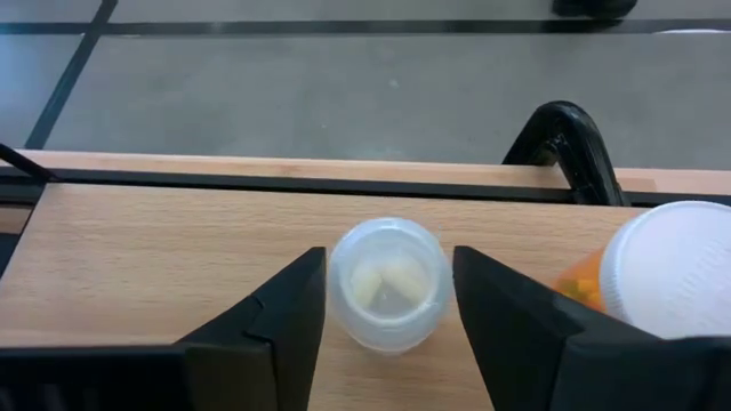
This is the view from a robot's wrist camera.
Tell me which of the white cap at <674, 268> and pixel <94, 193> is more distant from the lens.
It would be pixel <94, 193>.
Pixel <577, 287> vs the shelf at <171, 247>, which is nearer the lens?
Pixel <577, 287> is the nearer one.
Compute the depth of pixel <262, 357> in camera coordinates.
Roughly 0.055 metres.
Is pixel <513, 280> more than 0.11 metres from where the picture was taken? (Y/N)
N
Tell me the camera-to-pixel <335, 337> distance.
Close to 0.144 metres.
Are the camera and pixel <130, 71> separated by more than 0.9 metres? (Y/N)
Y
